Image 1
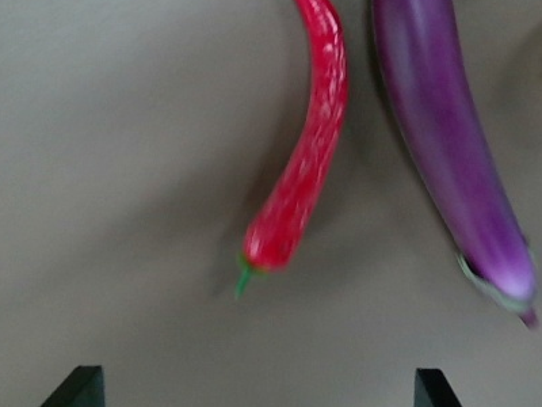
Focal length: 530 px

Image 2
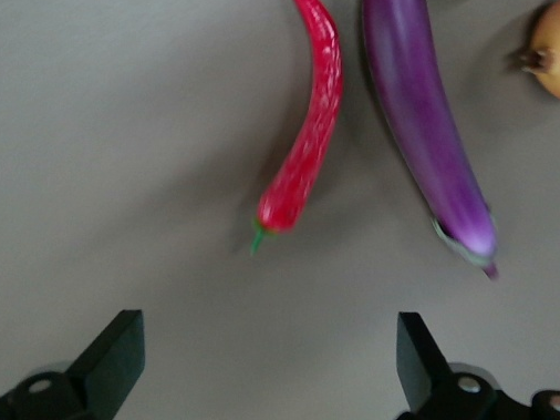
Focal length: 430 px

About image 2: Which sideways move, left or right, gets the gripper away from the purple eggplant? Left.
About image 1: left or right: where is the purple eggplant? Right.
